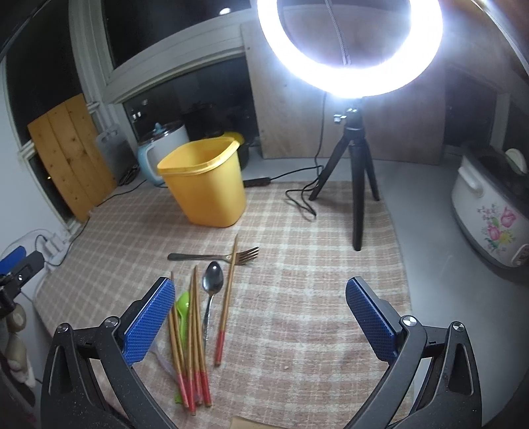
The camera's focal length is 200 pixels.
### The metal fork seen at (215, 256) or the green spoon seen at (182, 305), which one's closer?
The green spoon.

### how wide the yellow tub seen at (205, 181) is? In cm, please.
Around 13.5 cm.

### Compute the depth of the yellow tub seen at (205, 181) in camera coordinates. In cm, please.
Around 30.2 cm.

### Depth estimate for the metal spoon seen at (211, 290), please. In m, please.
Around 0.283 m.

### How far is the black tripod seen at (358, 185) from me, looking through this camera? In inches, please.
Around 10.3 in.

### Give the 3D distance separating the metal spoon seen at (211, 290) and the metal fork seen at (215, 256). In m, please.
Around 0.064 m.

